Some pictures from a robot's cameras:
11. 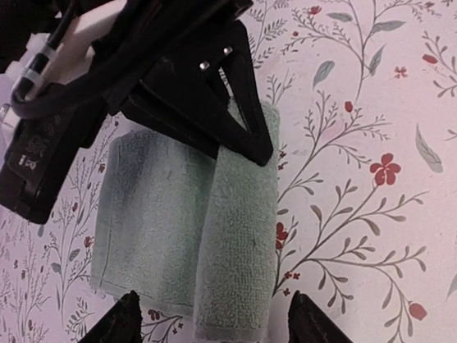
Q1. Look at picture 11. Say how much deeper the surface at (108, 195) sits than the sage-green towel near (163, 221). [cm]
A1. Just about 4.6 cm.

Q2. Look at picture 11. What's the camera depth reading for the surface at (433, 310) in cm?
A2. Somewhere near 10.2 cm.

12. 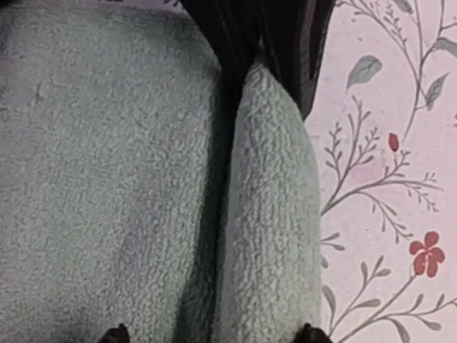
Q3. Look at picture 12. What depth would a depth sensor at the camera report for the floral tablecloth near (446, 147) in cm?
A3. Roughly 16.7 cm from the viewpoint.

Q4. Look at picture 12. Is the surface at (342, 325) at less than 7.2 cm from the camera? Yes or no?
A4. no

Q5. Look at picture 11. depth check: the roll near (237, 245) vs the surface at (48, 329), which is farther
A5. The surface at (48, 329), it's more distant.

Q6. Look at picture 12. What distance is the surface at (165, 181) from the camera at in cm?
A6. 12.3 cm or so.

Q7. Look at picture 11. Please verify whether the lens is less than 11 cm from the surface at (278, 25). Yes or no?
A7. no

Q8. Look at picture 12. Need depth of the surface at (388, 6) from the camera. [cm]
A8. It's about 19.1 cm away.

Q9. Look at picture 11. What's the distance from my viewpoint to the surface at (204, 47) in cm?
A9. Depth: 12.2 cm.

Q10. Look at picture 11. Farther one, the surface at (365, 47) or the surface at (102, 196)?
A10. The surface at (102, 196) lies farther out.

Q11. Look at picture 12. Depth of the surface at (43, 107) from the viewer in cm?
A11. Estimated at 12.7 cm.

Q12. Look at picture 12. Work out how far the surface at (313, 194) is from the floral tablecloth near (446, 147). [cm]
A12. Best guess: 9.4 cm.

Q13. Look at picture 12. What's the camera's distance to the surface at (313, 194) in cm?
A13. Maybe 11.2 cm.

